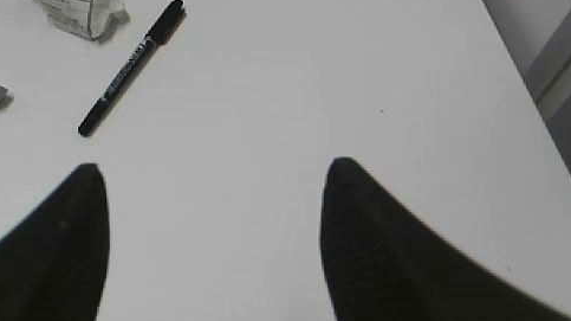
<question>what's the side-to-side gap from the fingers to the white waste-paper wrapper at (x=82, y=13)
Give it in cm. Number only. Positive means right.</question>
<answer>-9.5</answer>
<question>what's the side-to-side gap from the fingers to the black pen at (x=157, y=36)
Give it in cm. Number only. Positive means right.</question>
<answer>-4.0</answer>
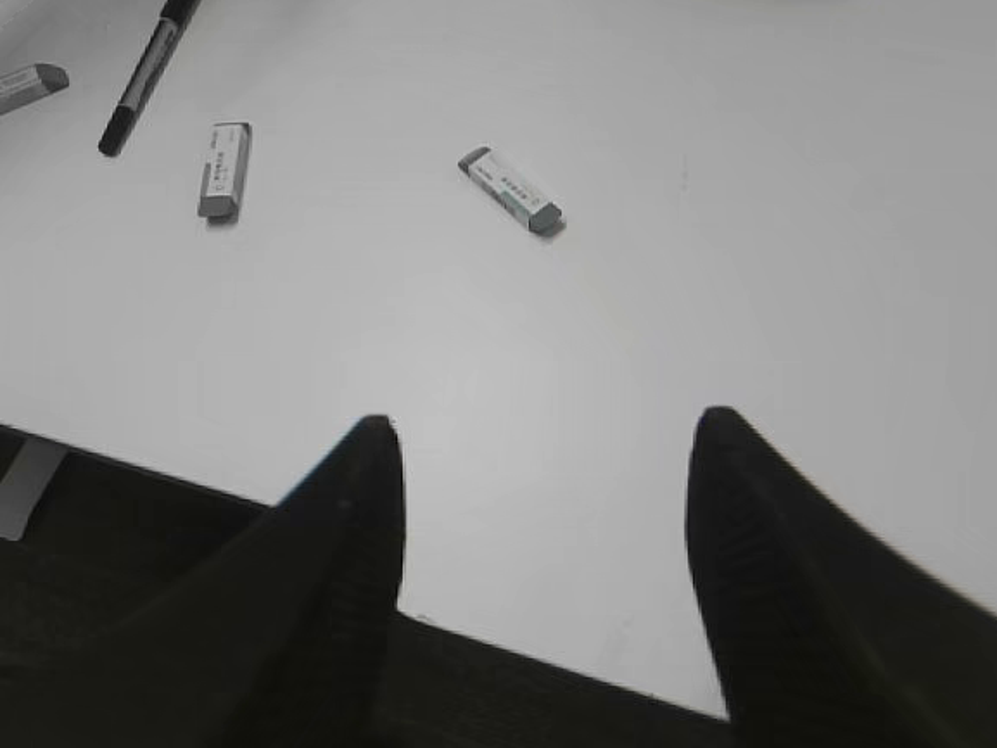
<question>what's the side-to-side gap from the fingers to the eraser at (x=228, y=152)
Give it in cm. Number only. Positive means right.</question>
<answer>-15.3</answer>
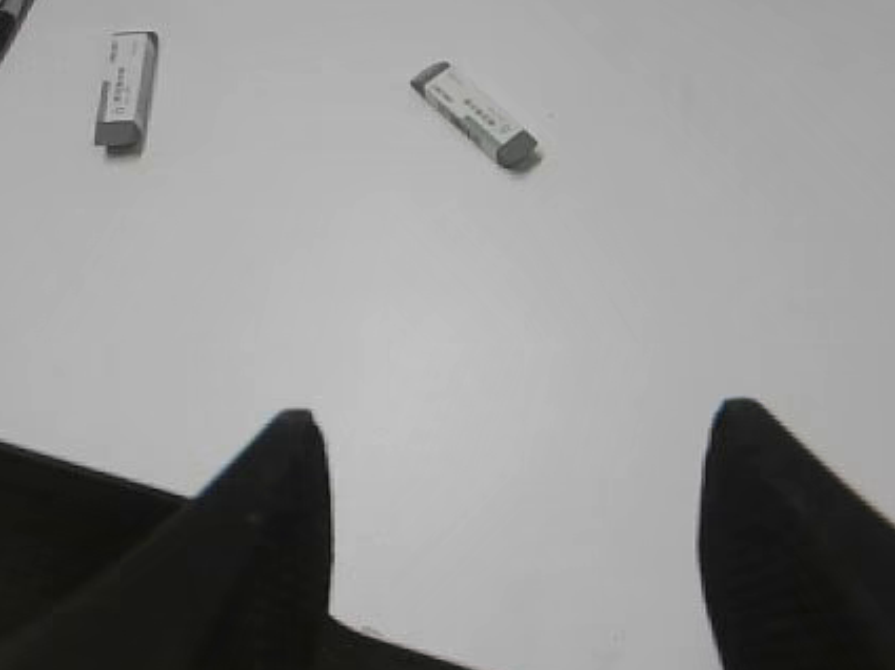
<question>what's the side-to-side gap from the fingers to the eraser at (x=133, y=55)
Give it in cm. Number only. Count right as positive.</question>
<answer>-15.2</answer>
